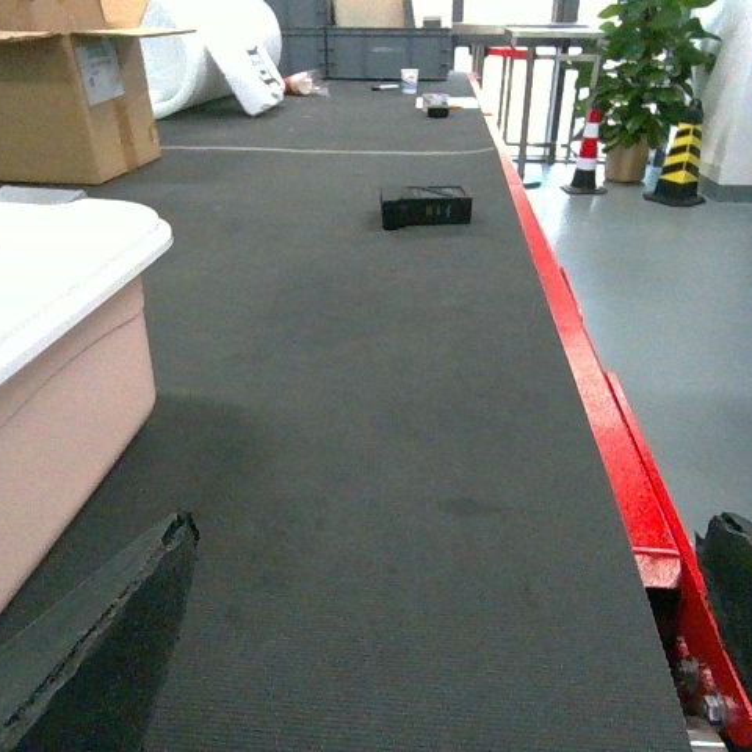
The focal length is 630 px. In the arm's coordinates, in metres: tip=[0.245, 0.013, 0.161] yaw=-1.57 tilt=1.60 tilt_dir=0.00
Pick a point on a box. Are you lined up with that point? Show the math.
Box: at (0, 455)
Going straight down, the gripper lands: below the picture
Offset right in the picture ≈ -0.199 m
Offset up in the picture ≈ 0.176 m
Picture right, in the arm's axes = (cos(yaw), sin(yaw)) = (cos(-1.57), sin(-1.57)) = (0.001, -1.000)
Picture up, in the arm's axes = (-sin(yaw), cos(yaw)) = (1.000, 0.001)
Move = offset right · picture right + offset up · picture up = -0.199 · (0.001, -1.000) + 0.176 · (1.000, 0.001) = (0.176, 0.199) m
Target = tip + move = (0.245, 0.013) + (0.176, 0.199) = (0.421, 0.212) m
Length of the move = √(0.176² + 0.199²) = 0.266 m
Lined up (within 0.02 m)? 0.266 ≥ 0.02, so no
